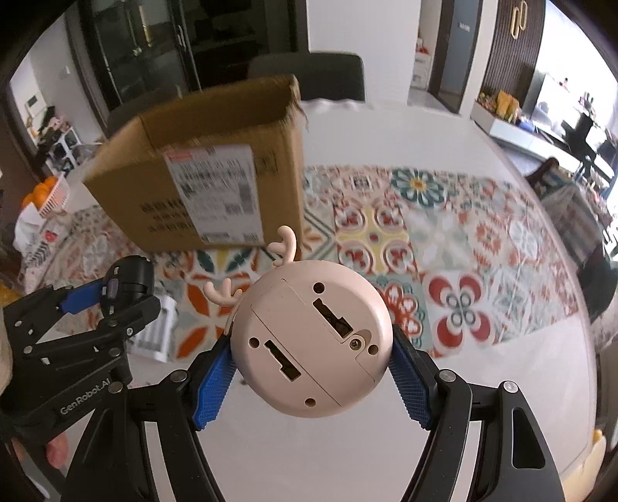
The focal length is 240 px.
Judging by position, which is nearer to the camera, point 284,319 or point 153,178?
point 284,319

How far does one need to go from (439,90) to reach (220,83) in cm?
309.6

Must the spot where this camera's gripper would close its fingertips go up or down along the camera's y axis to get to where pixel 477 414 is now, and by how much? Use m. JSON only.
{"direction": "down", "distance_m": 0.017}

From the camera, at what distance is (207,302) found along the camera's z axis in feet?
0.80

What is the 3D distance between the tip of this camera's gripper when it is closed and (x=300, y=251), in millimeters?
154

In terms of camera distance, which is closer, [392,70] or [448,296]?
[448,296]

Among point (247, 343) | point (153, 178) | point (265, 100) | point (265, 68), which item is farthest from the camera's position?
point (265, 68)

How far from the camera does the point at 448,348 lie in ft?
0.69

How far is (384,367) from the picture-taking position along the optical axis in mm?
90

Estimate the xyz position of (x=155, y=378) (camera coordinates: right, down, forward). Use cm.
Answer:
(-17.4, 12.4, 20.0)

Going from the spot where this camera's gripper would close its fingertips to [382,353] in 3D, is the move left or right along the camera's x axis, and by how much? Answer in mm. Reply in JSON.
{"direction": "right", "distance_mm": 27}

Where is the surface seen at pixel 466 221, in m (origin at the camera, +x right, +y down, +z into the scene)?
(0.224, -0.066, 0.292)

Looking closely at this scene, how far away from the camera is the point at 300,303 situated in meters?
0.09

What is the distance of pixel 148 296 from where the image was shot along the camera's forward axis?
137 millimetres

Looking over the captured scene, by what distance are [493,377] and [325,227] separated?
0.901 feet

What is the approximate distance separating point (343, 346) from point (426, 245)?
233 mm

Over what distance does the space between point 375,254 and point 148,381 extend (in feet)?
0.99

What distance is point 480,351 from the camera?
0.20 metres

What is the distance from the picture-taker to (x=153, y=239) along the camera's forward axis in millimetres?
248

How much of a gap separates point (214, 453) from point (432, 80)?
400.0 cm

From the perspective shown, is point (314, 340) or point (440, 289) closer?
point (314, 340)

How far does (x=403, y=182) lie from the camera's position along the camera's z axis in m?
0.33

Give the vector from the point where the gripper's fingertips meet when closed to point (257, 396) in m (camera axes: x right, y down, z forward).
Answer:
(-0.053, 0.087, 0.067)

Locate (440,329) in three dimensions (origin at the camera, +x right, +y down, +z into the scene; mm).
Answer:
(135, 68, 220)

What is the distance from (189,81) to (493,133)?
8.434ft

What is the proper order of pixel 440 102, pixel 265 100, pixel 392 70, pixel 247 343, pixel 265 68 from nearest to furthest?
pixel 247 343, pixel 265 100, pixel 265 68, pixel 392 70, pixel 440 102

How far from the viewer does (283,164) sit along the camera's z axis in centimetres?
17.0
